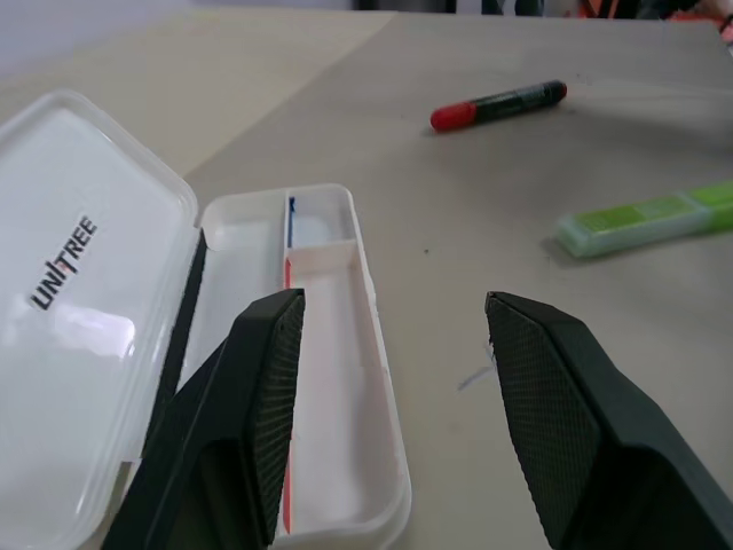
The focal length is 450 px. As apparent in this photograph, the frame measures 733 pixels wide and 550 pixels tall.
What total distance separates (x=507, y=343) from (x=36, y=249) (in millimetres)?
164

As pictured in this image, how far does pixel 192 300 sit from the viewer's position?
0.218 metres

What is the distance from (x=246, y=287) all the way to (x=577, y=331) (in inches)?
7.06

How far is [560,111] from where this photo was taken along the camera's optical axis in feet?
1.224

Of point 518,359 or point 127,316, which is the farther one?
point 127,316

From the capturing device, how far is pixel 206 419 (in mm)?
61

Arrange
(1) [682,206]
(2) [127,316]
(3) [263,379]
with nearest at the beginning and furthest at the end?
(3) [263,379] < (2) [127,316] < (1) [682,206]

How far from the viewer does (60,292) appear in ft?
0.530

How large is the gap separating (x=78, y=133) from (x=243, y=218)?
3.51 inches

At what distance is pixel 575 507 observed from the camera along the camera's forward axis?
0.064m

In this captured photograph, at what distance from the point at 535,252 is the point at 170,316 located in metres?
0.181

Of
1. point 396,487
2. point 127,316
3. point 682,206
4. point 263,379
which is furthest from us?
point 682,206

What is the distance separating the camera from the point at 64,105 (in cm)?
19.9

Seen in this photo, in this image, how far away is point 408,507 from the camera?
0.433ft

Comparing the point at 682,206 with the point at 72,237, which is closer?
the point at 72,237

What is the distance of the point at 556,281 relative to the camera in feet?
0.712

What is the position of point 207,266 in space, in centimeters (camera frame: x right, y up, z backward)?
(-8.4, 0.6, -24.0)

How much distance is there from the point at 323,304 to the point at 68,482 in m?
0.116

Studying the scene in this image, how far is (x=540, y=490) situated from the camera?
0.074m

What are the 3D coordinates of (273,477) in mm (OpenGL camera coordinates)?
(-14, -31, -70)

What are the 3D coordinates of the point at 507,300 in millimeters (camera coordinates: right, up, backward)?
(29, -5, -94)

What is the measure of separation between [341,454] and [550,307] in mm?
102
